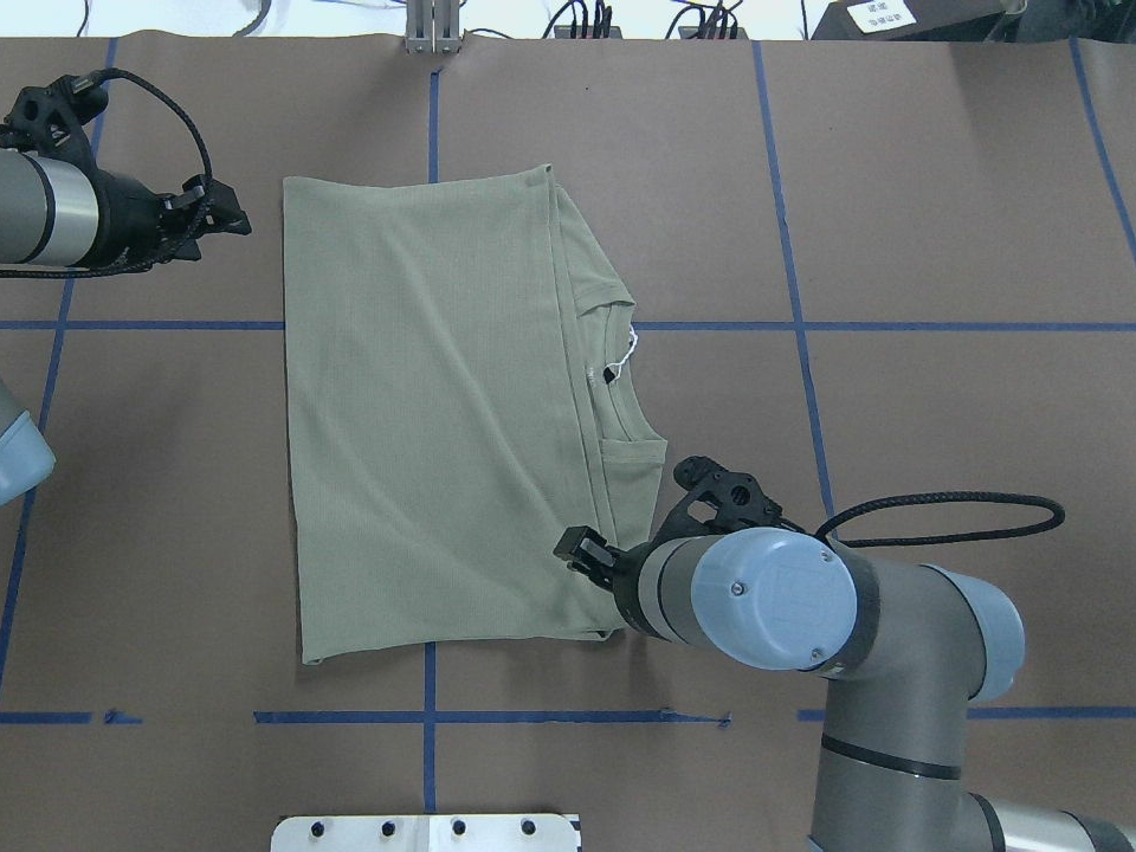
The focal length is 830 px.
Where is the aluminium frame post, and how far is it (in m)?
(431, 26), 0.991 m
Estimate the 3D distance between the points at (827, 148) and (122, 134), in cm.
83.7
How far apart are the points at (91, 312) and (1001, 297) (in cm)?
100.2
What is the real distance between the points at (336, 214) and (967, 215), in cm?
72.3
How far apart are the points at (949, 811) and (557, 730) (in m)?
0.352
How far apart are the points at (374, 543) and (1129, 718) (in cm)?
71.6
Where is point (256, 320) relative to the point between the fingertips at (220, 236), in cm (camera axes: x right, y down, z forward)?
0.3, 6.2, 12.6
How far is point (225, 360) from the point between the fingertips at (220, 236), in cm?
15.8
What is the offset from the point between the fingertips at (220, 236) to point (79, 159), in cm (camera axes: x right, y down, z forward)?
-5.2, -1.5, -17.6
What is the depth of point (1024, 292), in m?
0.925
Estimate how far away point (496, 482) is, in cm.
82.9
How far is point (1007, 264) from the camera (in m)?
0.933
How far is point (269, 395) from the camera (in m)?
0.865
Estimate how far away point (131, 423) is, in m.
0.856
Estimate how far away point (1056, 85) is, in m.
1.023
